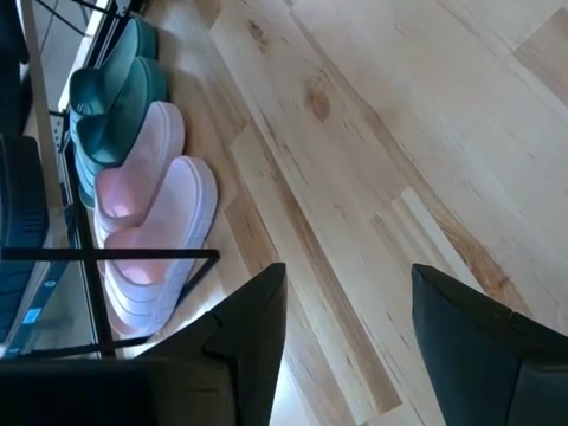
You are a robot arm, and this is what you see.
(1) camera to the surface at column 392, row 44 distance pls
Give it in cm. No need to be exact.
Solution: Its depth is about 27 centimetres.
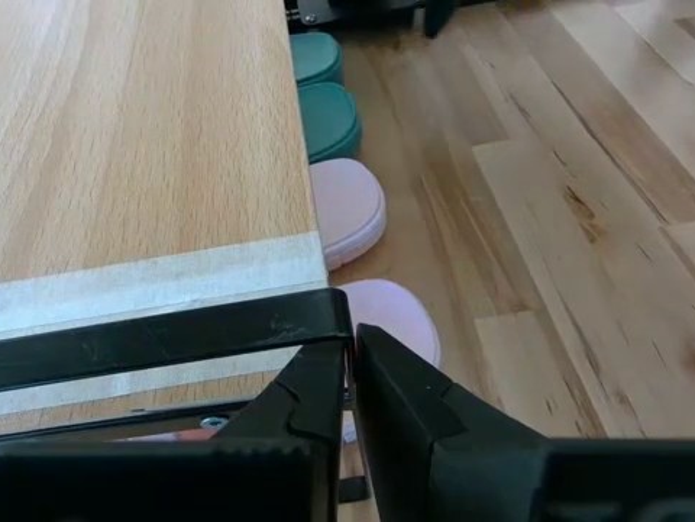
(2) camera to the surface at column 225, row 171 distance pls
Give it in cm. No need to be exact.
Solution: Its depth is about 16 centimetres.
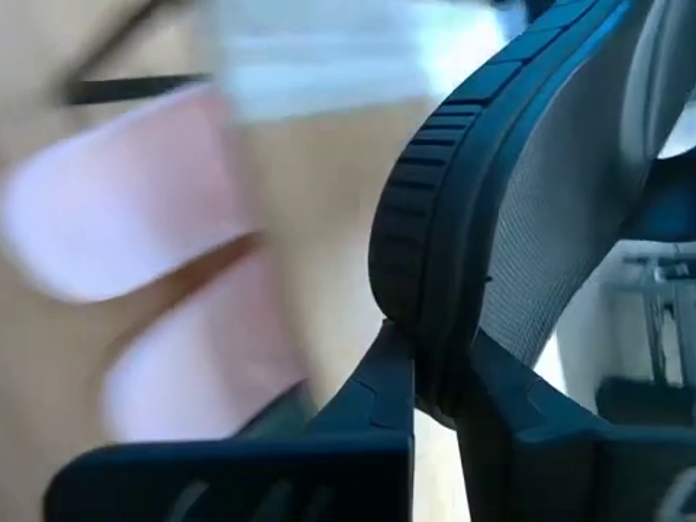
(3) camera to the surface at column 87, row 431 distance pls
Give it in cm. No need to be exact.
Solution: Its depth is about 26 centimetres.
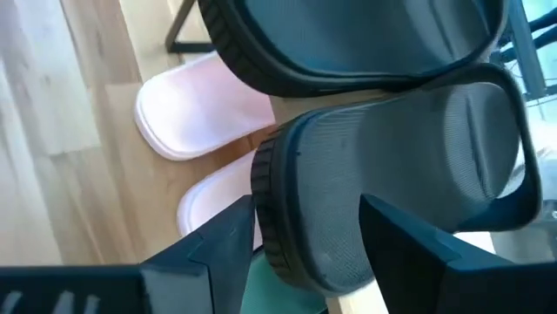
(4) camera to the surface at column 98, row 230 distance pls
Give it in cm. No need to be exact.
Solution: Its depth is about 21 centimetres.
